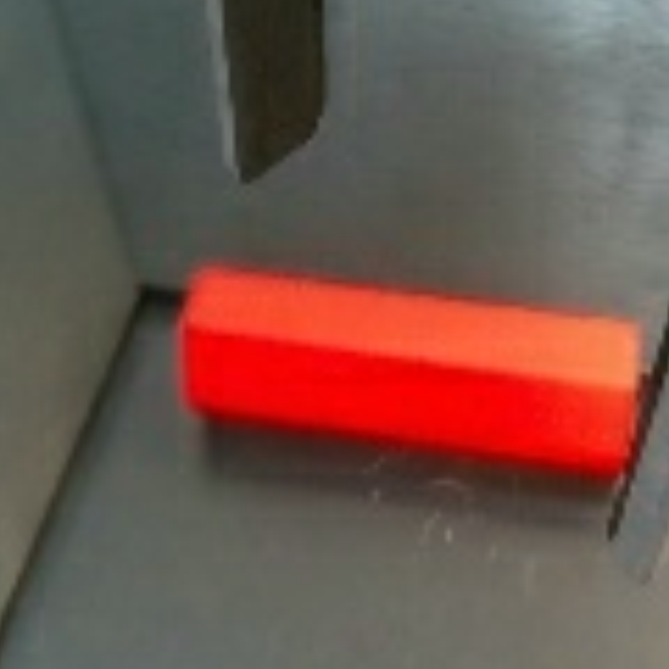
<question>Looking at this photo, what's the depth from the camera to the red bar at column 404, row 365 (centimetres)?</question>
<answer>28.2 centimetres</answer>
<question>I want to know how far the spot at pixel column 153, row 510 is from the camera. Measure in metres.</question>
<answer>0.300 metres</answer>
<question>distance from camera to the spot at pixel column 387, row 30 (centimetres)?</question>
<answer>32.4 centimetres</answer>
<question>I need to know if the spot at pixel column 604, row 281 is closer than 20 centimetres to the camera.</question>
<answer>nope</answer>
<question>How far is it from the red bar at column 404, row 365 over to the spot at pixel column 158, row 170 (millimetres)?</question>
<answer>122 millimetres</answer>
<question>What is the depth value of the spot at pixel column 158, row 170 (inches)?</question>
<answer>13.6 inches</answer>
